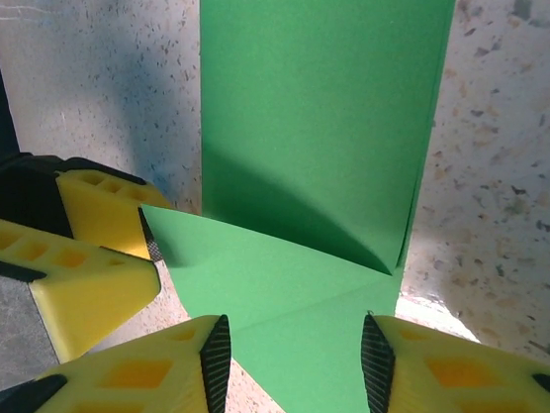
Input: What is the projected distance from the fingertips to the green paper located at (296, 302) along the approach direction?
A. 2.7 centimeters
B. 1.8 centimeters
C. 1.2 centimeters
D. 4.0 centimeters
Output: D
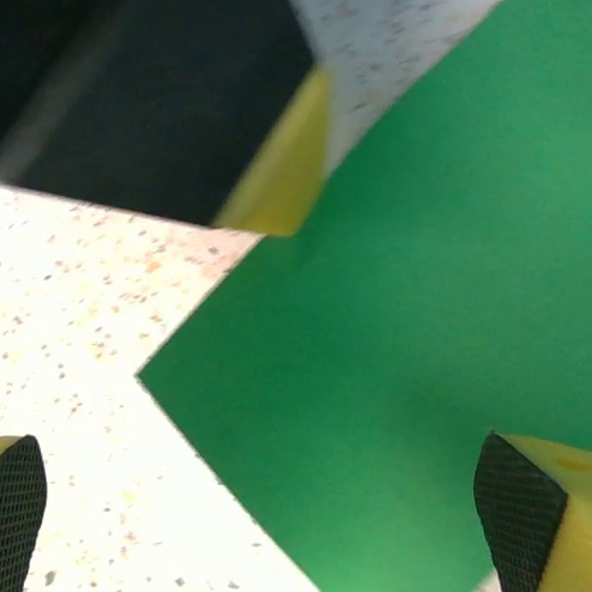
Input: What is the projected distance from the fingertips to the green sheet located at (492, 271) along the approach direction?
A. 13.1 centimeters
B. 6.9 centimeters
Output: B
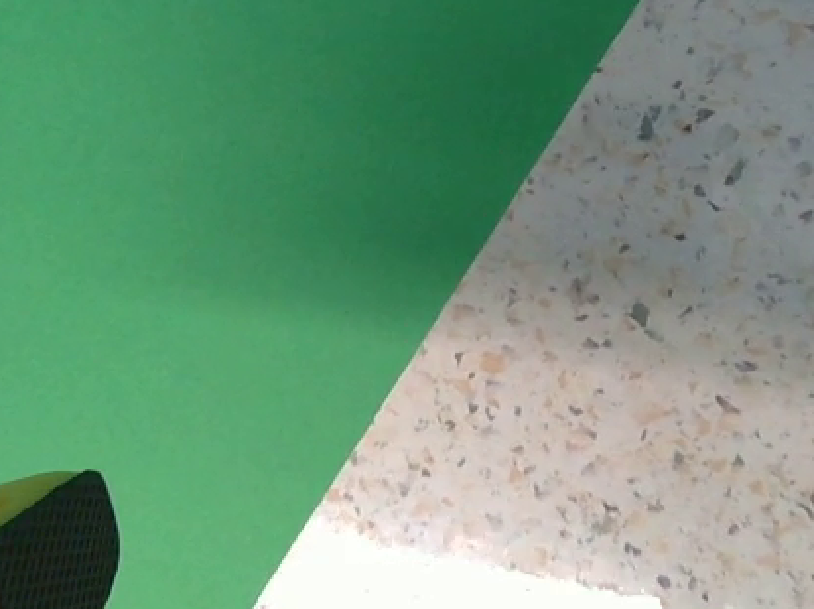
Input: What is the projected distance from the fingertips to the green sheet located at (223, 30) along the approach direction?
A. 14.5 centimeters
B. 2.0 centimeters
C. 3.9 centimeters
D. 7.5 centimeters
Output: D
